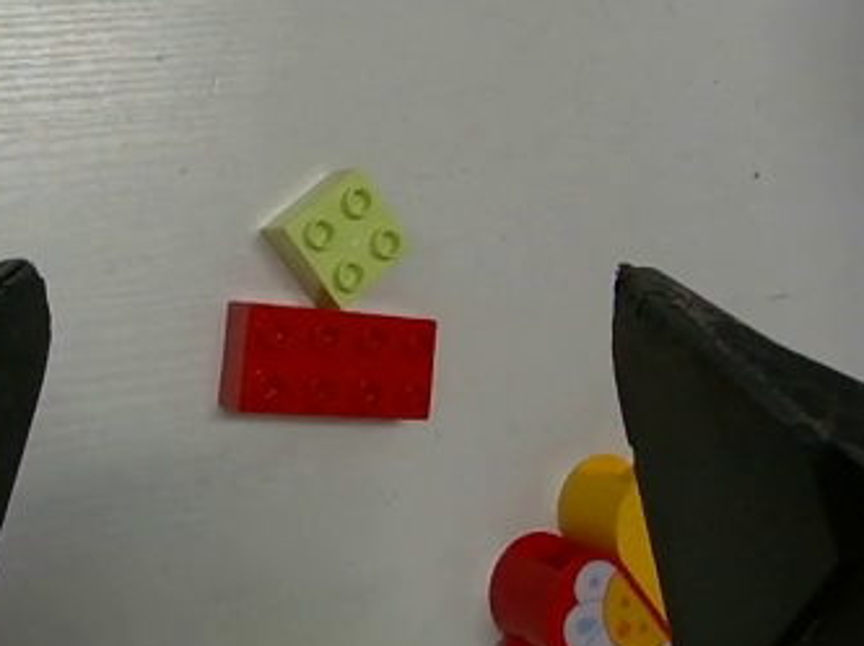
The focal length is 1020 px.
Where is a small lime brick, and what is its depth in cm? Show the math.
Location: (338, 239)
Endpoints: (296, 275), (385, 206)
Size in pixels = √((385 - 296)² + (275 - 206)²) = 113 px
Physical size ≈ 3.4 cm
Depth = focal length × physical size / size in pixels = 1020 × 3.4 / 113 = 30.7 cm
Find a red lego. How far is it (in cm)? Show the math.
Location: (297, 359)
Endpoints: (226, 356), (430, 375)
Size in pixels = √((430 - 226)² + (375 - 356)²) = 205 px
Physical size ≈ 6.5 cm
Depth = focal length × physical size / size in pixels = 1020 × 6.5 / 205 = 32.3 cm
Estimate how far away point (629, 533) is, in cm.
33.6
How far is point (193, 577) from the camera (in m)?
0.300
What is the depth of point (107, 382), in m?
0.294
